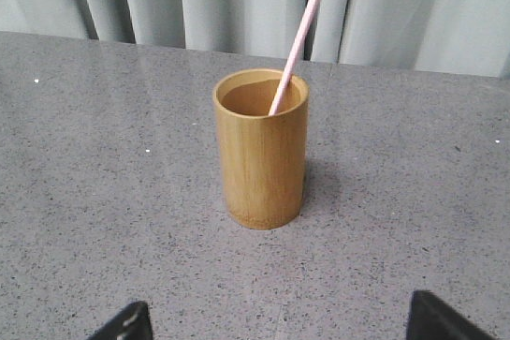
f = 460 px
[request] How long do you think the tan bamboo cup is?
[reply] 14.8 centimeters
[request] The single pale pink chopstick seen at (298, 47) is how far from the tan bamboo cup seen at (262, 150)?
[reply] 9.9 centimeters
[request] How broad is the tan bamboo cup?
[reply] 7.4 centimeters
